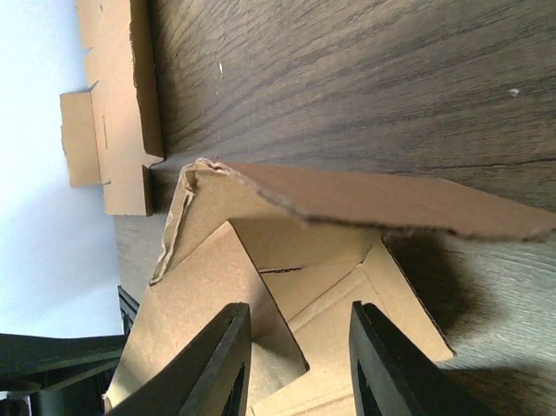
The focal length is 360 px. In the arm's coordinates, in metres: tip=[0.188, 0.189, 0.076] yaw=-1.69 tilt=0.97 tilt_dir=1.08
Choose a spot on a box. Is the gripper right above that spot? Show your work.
Box: at (280, 239)
Going straight down, the gripper lands at: (300, 324)
Offset right in the image ≈ -0.024 m
Offset up in the image ≈ 0.016 m
Image right, in the arm's axes = (cos(yaw), sin(yaw)) = (cos(-1.69), sin(-1.69)) = (-0.119, -0.993)
Image up, in the arm's axes = (-sin(yaw), cos(yaw)) = (0.993, -0.119)
Move = offset right × image right + offset up × image up = -0.024 × (-0.119, -0.993) + 0.016 × (0.993, -0.119) = (0.019, 0.022) m
Goal = tip + move = (0.188, 0.189) + (0.019, 0.022) = (0.207, 0.211) m
Distance to move = √(0.019² + 0.022²) = 0.029 m
Lined up (within 0.02 m)? 0.029 ≥ 0.02, so no
